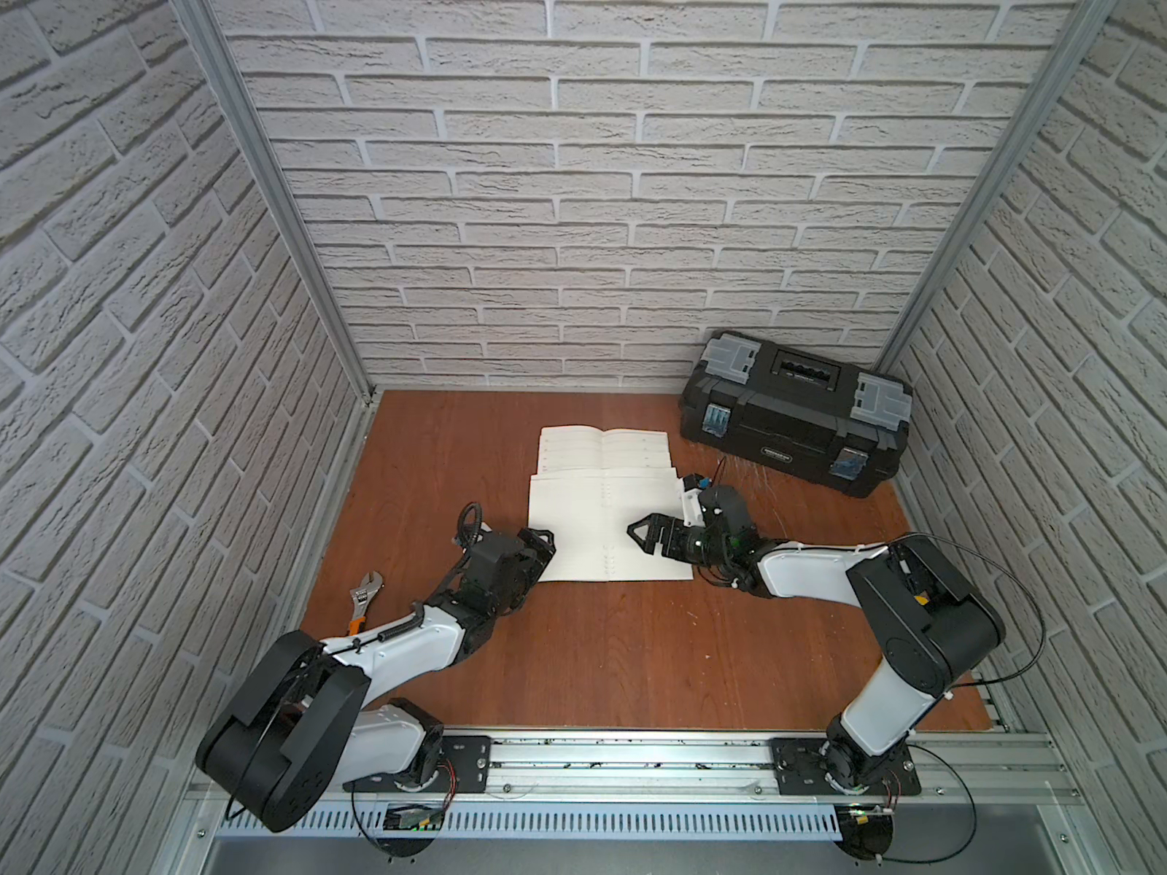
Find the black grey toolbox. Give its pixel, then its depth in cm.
(830, 424), 94.9 cm
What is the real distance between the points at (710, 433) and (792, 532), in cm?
24.3
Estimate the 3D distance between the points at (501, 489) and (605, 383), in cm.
37.8
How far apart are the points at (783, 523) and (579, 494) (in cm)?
39.6
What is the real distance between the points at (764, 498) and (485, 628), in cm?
62.4
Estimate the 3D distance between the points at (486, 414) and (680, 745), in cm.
75.9
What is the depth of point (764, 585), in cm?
69.6
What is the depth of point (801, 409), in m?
0.983
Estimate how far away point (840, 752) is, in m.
0.659
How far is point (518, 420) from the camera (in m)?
1.187
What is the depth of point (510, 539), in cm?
72.5
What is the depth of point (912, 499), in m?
1.108
